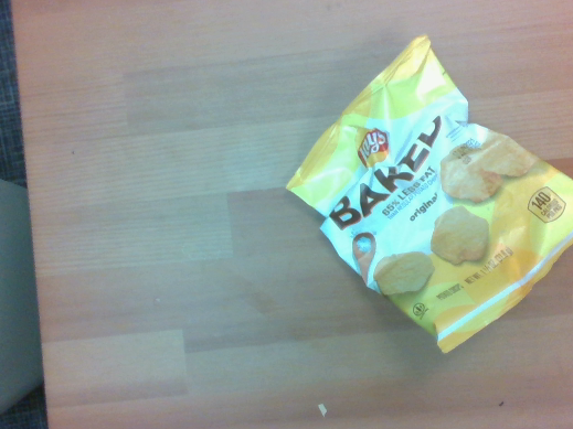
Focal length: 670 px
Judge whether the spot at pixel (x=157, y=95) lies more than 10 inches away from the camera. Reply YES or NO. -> YES
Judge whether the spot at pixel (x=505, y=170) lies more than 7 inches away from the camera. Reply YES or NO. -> YES
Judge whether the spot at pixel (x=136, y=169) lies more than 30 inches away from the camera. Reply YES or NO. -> NO
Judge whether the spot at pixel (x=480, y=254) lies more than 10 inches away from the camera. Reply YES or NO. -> YES
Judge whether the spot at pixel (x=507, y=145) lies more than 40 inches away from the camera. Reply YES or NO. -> NO
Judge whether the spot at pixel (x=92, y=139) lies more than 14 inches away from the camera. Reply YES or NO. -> YES
